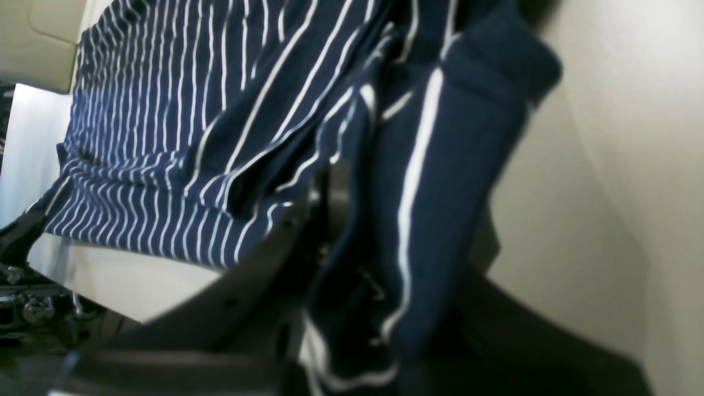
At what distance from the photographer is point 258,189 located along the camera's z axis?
198 mm

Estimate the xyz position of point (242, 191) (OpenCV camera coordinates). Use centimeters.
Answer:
(-7.3, -0.5, 20.1)

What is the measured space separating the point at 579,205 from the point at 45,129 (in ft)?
3.065

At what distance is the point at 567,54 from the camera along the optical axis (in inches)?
5.03

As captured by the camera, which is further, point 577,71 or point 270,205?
point 270,205

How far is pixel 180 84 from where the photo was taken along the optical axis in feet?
0.921

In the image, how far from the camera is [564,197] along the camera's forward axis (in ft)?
0.411

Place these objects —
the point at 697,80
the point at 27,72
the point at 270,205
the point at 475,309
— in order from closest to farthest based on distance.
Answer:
the point at 475,309 < the point at 697,80 < the point at 270,205 < the point at 27,72

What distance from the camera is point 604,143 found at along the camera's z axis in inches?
4.64

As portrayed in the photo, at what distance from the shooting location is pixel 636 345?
108mm

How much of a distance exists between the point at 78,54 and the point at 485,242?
737 mm

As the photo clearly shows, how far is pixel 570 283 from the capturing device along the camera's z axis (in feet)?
0.400

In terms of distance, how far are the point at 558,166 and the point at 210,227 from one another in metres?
0.217

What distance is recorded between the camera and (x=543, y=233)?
0.128 meters

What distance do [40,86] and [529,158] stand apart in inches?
31.78

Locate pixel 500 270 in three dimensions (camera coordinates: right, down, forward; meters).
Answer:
(0.067, 0.033, 0.136)

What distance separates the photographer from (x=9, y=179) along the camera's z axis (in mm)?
855

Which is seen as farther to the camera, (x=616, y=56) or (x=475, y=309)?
(x=616, y=56)

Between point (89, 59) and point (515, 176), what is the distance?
0.654m

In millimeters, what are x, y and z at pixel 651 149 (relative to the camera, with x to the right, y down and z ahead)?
(110, -18, 109)

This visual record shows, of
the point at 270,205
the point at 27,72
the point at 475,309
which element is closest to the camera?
the point at 475,309

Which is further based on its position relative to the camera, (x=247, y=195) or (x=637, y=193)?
(x=247, y=195)
